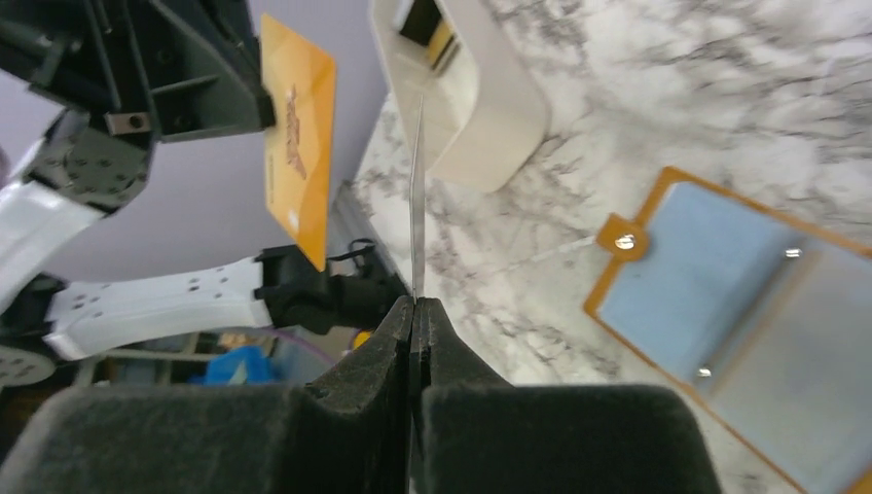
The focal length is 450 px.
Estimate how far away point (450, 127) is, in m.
0.474
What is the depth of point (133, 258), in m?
0.689
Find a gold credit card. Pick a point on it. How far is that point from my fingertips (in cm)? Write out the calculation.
Where the fingertips would meet: pixel (418, 305), depth ≈ 14.9 cm
Gold credit card: pixel (298, 66), depth ≈ 14.7 cm
Forward = object depth − fingertip depth = 14.7 − 14.9 = -0.2 cm
Right of the fingertips ≈ -4.0 cm
Down from the fingertips ≈ -7.9 cm
Distance = √(forward² + right² + down²) = √((-0.2)² + (-4.0)² + (-7.9)²) = 8.9 cm
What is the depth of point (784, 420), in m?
0.200
